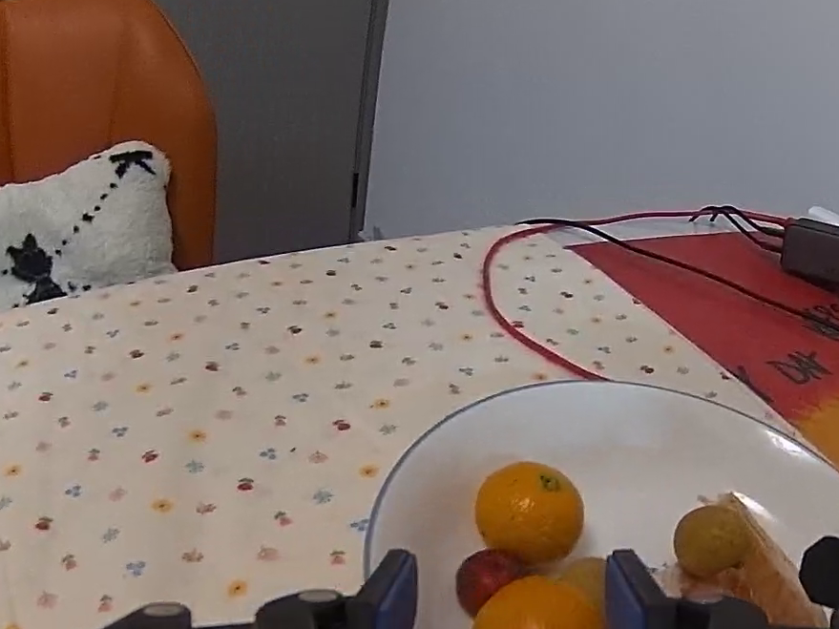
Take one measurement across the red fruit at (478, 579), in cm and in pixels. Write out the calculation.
Real size ≈ 2.2 cm
Edge pixels: (458, 597), (509, 554)
Apparent size = sqrt((509 - 458)^2 + (597 - 554)^2) = 67 px
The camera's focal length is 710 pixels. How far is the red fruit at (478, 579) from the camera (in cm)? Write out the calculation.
Depth = focal length * real size / apparent size = 710 * 2.2 / 67 = 23.3 cm
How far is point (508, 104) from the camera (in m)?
1.319
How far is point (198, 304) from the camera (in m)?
0.376
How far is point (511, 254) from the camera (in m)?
0.493
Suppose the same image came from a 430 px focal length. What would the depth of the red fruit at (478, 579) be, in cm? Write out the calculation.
Depth = focal length * real size / apparent size = 430 * 2.2 / 67 = 14.1 cm
